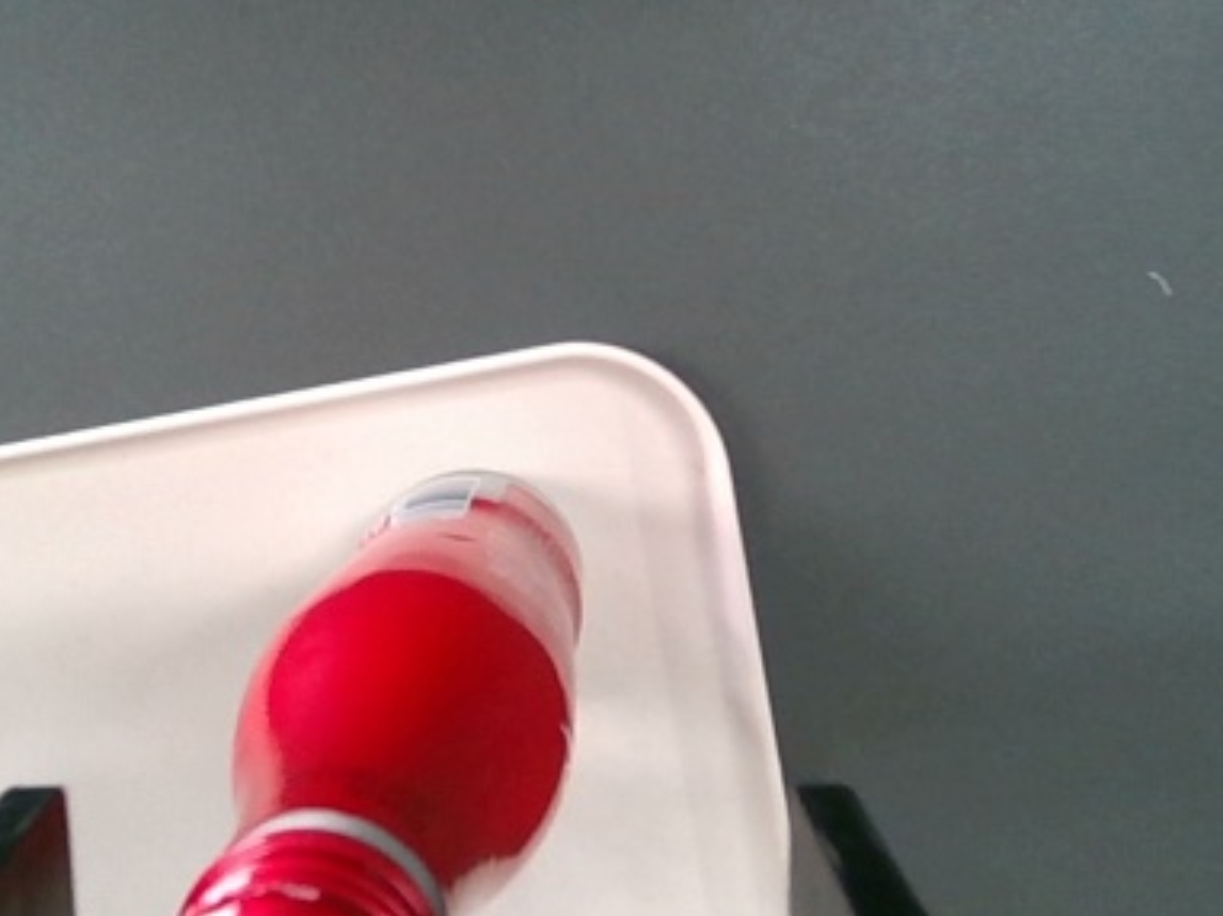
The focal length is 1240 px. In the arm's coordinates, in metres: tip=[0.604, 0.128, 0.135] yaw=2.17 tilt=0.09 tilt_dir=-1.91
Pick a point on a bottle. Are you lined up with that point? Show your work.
Bottle: at (388, 802)
Going straight down, the gripper lands at: (417, 809)
Gap right in the picture ≈ -0.002 m
Gap up in the picture ≈ 0.005 m
Picture right, in the arm's axes = (cos(yaw), sin(yaw)) = (cos(2.17), sin(2.17)) = (-0.564, 0.826)
Picture up, in the arm's axes = (-sin(yaw), cos(yaw)) = (-0.826, -0.564)
Move = gap right × picture right + gap up × picture up = -0.002 × (-0.564, 0.826) + 0.005 × (-0.826, -0.564) = (-0.003, -0.004) m
New position = tip + move = (0.604, 0.128) + (-0.003, -0.004) = (0.601, 0.124) m
Length of the move = √((-0.003)² + (-0.004)²) = 0.005 m
Lined up (within 0.02 m)? 0.005 < 0.02, so yes
